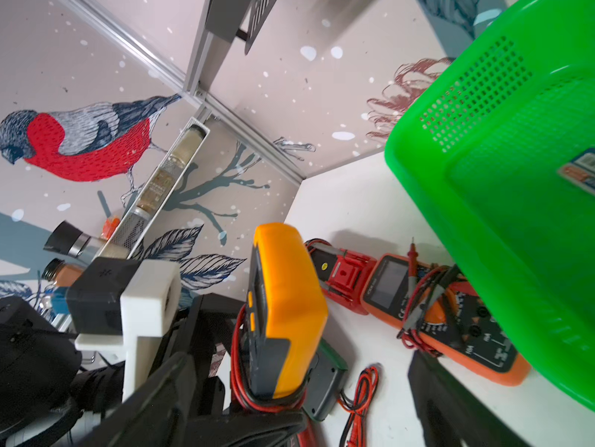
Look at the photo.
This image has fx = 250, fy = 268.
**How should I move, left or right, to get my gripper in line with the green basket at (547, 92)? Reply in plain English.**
Relative to my fingers, the green basket at (547, 92) is on my right.

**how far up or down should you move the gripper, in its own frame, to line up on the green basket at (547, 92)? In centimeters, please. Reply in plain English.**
The up/down move of the end effector in its own frame that lines it up with the green basket at (547, 92) is 8.3 centimeters up.

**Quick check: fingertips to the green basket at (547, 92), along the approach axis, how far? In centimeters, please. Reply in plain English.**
The green basket at (547, 92) lies ahead of the gripper tips, along the gripper axis, by 29.9 centimeters.

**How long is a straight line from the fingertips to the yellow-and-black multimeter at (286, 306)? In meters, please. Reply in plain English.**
The straight-line distance between the gripper tips and the yellow-and-black multimeter at (286, 306) is 0.027 meters.

